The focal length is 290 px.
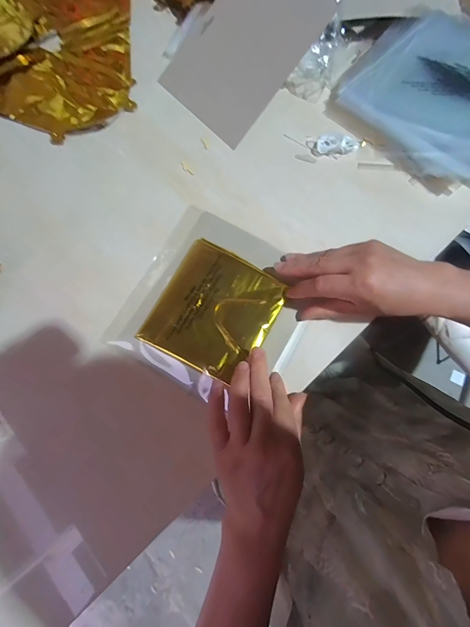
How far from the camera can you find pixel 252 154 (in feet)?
1.299

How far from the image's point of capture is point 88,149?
394mm

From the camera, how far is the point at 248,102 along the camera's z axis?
41.4 centimetres

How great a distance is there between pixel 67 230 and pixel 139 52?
0.298 m

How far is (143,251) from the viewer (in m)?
0.360

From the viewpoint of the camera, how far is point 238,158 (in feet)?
1.289

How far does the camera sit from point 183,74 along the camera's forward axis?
42.1 cm

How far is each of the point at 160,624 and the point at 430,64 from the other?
1.574 meters

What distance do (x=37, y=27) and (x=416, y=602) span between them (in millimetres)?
783

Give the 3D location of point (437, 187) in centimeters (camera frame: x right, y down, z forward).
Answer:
(25.7, -15.9, 37.3)

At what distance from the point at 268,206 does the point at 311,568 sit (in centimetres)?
37.5

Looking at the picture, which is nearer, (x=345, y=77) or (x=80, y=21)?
(x=345, y=77)

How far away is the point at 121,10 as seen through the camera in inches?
17.83

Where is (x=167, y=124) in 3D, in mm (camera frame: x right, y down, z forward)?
(-92, -259, 405)

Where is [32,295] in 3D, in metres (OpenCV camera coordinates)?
(-0.232, -0.021, 0.338)

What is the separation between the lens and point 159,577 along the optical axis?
970 millimetres

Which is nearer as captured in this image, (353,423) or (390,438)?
(390,438)

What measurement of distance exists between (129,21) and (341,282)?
0.519 metres

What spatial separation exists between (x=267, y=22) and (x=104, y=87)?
9.49 inches

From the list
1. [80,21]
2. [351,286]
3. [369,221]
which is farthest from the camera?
[80,21]

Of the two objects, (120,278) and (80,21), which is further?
(80,21)

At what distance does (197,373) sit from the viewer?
0.312m

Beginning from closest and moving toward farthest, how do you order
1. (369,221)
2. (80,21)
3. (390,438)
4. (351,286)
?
(351,286) → (390,438) → (369,221) → (80,21)
